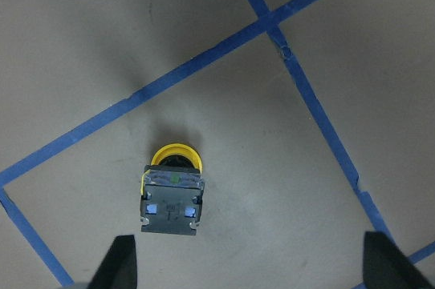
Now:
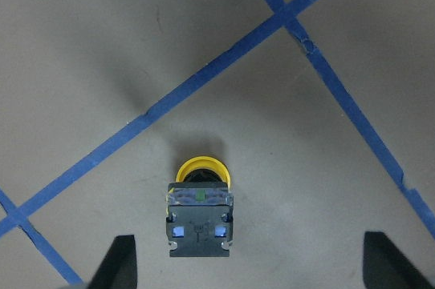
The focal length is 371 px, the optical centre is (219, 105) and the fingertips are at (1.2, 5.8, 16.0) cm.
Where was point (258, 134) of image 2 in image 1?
[231, 128]
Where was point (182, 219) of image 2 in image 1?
[156, 198]
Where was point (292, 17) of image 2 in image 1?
[274, 24]
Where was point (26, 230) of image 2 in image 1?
[0, 198]
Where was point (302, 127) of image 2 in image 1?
[273, 126]
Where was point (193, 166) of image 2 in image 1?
[168, 152]
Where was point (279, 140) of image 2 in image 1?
[251, 136]
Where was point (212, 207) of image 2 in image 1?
[184, 189]
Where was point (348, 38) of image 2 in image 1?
[323, 50]
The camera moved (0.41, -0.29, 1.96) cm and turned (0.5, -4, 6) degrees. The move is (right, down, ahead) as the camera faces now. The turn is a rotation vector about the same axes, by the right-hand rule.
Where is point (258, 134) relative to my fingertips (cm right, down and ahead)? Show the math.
In image 1: (231, 128)
Lens distortion: small
With the camera's turn undone = (231, 128) rotated by (-0.5, 4, -6) degrees = (260, 129)
Shift in y = 129 - 134 = -5 px, too small to triangulate
Depth ≈ 26.6 cm
Right of the camera = (x - centre x) * depth / focal length = (258 - 219) * 26.6 / 371 = 2.8 cm
Down from the camera = (y - centre y) * depth / focal length = (134 - 105) * 26.6 / 371 = 2.1 cm
From the fingertips = (right, down, depth) - fingertips = (2.8, 2.1, 26.6) - (1.2, 5.8, 16.0) = (1.6, -3.7, 10.6) cm
Between the fingers? no
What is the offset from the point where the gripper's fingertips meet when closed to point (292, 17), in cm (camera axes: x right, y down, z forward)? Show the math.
In image 1: (274, 24)
Lens distortion: small
With the camera's turn undone = (274, 24) rotated by (-0.5, 4, -6) degrees = (292, 20)
Shift in y = 20 - 17 = 3 px, too small to triangulate
Depth ≈ 25.4 cm
Right of the camera = (x - centre x) * depth / focal length = (292 - 219) * 25.4 / 371 = 5.0 cm
Down from the camera = (y - centre y) * depth / focal length = (17 - 105) * 25.4 / 371 = -6.0 cm
From the fingertips = (right, down, depth) - fingertips = (5.0, -6.0, 25.4) - (1.2, 5.8, 16.0) = (3.8, -11.8, 9.4) cm
Between the fingers? no
